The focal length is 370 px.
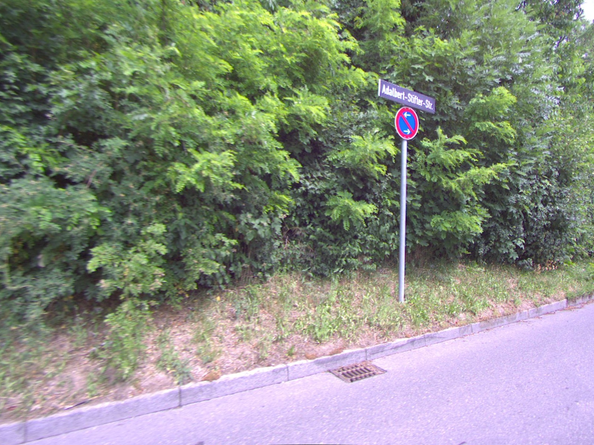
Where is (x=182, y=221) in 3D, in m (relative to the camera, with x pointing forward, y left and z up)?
(3.48, 1.07, 0.00)

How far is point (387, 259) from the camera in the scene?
594 centimetres

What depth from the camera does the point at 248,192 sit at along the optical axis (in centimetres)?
435

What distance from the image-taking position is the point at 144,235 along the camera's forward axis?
11.3 feet

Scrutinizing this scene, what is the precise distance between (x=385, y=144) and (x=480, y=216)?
10.6ft

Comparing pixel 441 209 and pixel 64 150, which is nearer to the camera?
pixel 64 150

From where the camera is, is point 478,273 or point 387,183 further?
point 478,273

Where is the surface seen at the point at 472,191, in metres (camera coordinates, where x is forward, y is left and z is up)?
(6.01, -2.95, 0.50)

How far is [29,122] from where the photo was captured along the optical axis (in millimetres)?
3329

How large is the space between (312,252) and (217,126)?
7.25 feet

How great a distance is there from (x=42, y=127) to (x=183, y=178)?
1.27 meters

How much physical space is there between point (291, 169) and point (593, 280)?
7.79 metres

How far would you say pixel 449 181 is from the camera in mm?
5259

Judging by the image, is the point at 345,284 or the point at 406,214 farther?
the point at 406,214

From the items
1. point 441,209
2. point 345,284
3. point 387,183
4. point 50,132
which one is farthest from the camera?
point 441,209

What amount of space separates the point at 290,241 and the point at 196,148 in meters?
1.87

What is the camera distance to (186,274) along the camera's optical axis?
3658 millimetres

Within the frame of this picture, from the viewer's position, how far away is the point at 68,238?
9.85 ft

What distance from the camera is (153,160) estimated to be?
3500 millimetres

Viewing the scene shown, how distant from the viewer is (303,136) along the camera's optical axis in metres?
4.62

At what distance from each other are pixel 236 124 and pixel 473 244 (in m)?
5.18

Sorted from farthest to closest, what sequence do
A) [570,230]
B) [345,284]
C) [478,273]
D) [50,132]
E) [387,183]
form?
[570,230], [478,273], [387,183], [345,284], [50,132]

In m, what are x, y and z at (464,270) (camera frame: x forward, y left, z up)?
(6.37, -2.99, -0.83)
